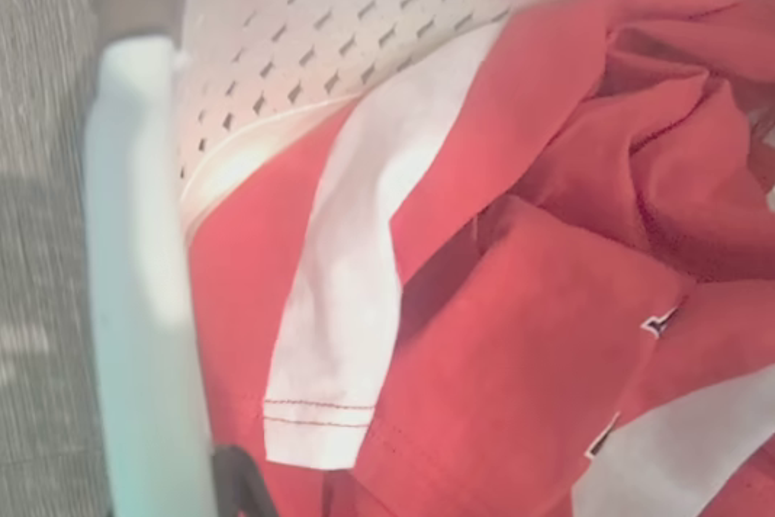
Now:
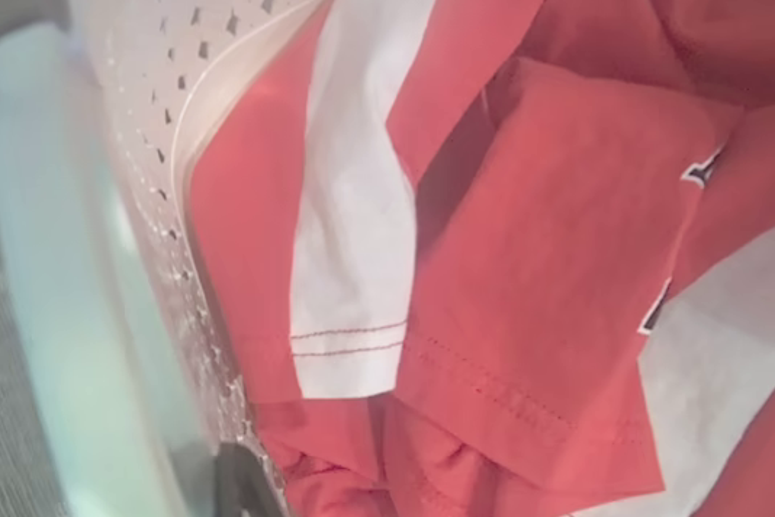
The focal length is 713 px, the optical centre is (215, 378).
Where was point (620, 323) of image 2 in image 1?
moved
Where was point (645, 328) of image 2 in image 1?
moved
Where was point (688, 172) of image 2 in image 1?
moved
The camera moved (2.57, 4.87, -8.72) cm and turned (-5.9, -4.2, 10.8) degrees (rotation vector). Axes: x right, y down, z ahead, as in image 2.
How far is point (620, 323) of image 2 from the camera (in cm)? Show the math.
Match in image 1: it moved, so can't triangulate
Depth ≈ 16.0 cm
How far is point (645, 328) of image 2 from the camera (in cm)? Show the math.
Match in image 1: it moved, so can't triangulate
Depth ≈ 15.9 cm
